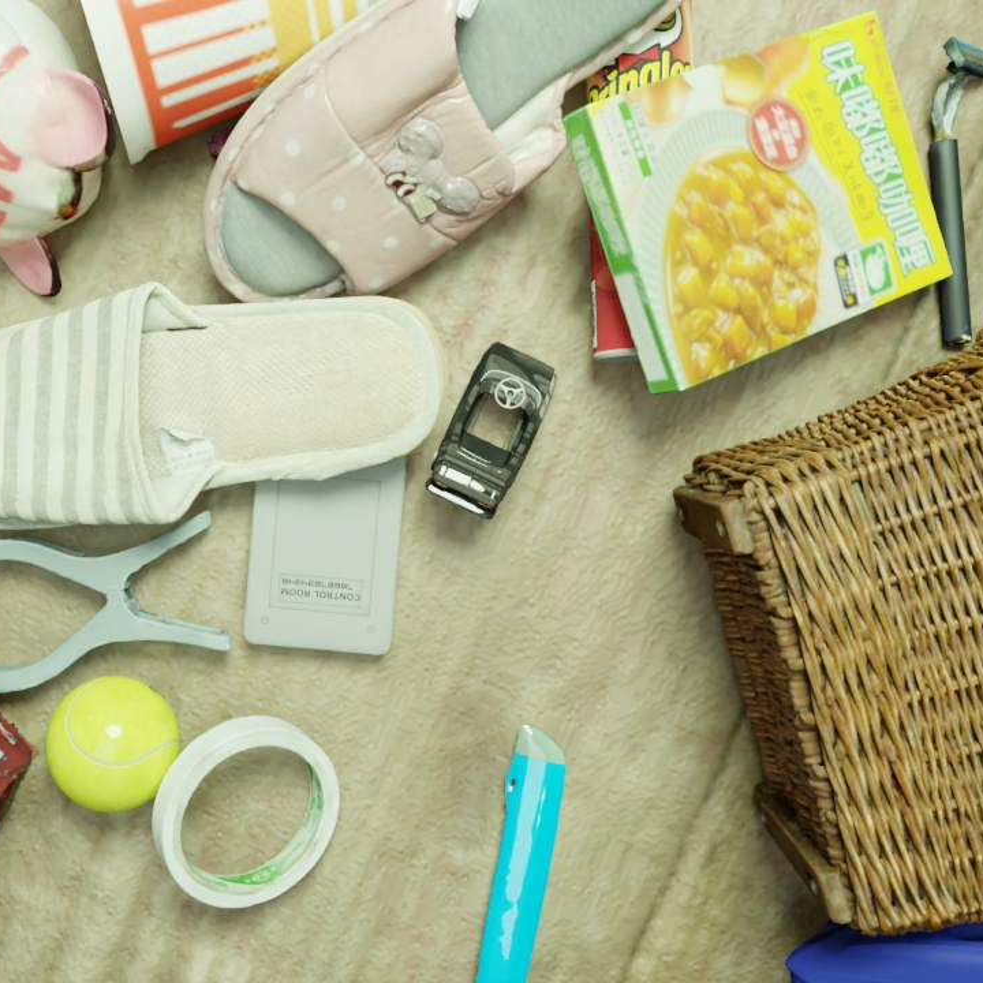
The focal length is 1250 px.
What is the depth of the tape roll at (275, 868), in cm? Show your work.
Edges: (245, 716), (245, 907)
Physical size ≈ 9.3 cm
Size in pixels = 907 - 716 = 191 px
Depth = focal length * physical size / size in pixels = 1250 * 9.3 / 191 = 60.9 cm
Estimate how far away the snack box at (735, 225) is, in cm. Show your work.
Edges: (604, 255), (916, 152)
Physical size ≈ 15.1 cm
Size in pixels = sqrt((916 - 604)^2 + (255 - 152)^2) = 329 px
Depth = focal length * physical size / size in pixels = 1250 * 15.1 / 329 = 57.4 cm
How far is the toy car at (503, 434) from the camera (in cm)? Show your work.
Edges: (528, 355), (457, 506)
Physical size ≈ 8.0 cm
Size in pixels = sqrt((528 - 457)^2 + (506 - 355)^2) = 167 px
Depth = focal length * physical size / size in pixels = 1250 * 8.0 / 167 = 59.9 cm
